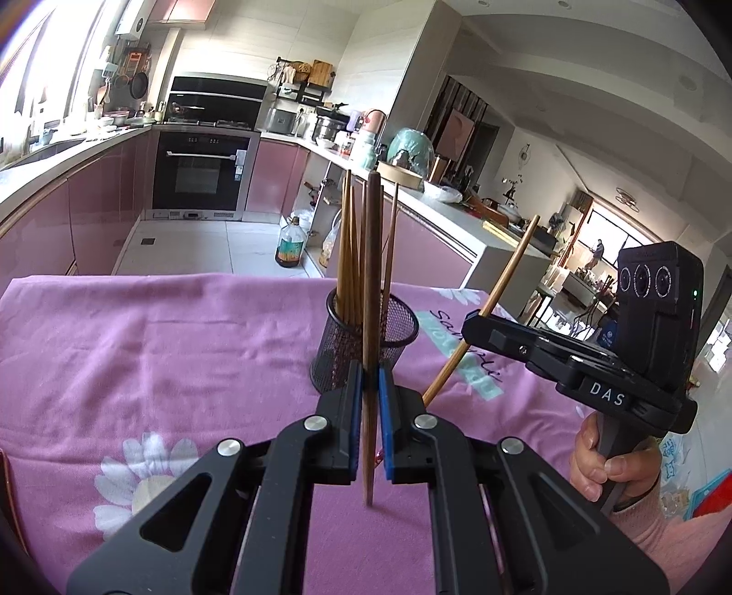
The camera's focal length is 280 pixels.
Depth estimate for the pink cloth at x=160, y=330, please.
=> Approximately 24.6 cm.
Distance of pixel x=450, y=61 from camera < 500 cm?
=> Yes.
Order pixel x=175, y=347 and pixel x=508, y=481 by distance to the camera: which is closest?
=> Pixel x=508, y=481.
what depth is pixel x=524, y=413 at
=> Approximately 32.8 cm.
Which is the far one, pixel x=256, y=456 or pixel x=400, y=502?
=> Pixel x=400, y=502.
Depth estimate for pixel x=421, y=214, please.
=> Approximately 96.2 cm.
